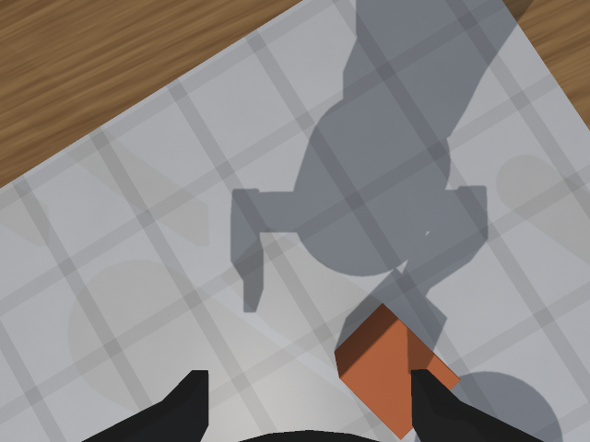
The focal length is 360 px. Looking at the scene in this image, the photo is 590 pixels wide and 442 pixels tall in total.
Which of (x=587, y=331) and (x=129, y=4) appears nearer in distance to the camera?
(x=587, y=331)

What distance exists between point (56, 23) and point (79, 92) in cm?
4.9

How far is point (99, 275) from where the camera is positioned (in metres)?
0.23

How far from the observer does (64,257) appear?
23.0 cm

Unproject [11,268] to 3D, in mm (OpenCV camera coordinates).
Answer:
(-181, 30, 232)

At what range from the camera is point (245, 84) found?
9.03 inches

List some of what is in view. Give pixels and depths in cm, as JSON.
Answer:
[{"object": "cube", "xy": [387, 367], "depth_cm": 17.8}]

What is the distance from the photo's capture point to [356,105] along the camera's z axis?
0.740 feet

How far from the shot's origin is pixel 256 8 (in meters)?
0.23

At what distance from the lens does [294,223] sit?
22.5 centimetres

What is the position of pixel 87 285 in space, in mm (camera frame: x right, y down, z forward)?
(-131, 41, 229)

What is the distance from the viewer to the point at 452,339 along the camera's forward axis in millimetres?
218

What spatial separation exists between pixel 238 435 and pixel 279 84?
0.715 feet

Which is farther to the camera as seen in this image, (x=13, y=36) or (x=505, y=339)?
(x=13, y=36)

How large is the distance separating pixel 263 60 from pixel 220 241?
11.7 cm

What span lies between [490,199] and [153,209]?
208 mm

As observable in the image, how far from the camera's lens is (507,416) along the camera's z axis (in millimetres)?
215

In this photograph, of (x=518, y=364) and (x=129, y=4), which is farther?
(x=129, y=4)
